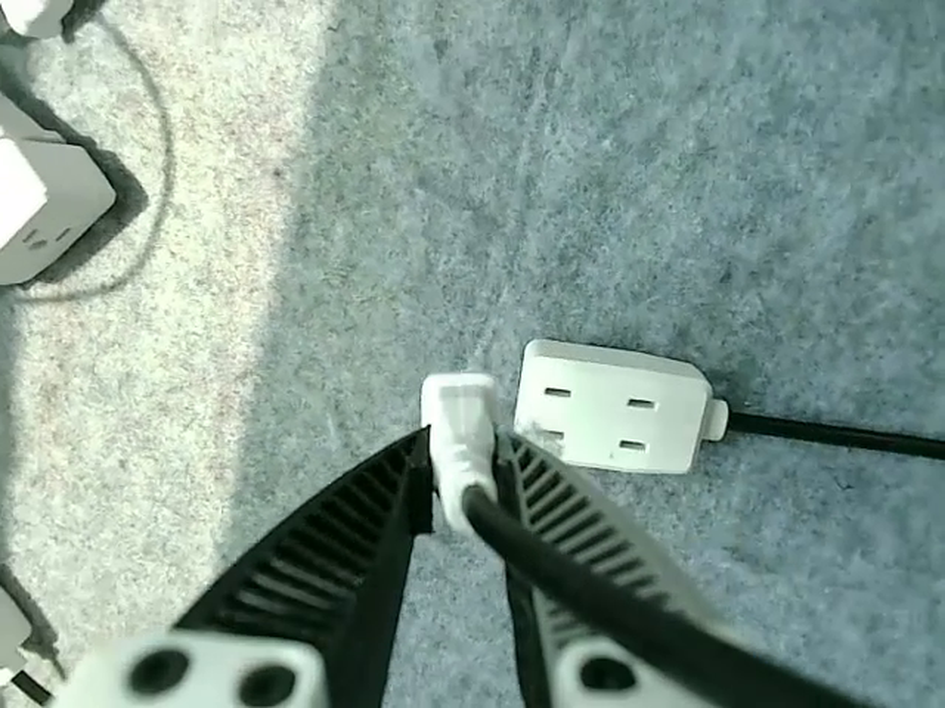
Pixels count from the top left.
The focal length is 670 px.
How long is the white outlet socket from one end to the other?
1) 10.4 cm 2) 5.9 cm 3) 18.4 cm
2
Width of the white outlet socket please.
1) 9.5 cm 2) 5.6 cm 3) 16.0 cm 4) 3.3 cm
4
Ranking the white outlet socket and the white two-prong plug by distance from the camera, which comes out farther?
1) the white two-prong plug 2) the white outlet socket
2
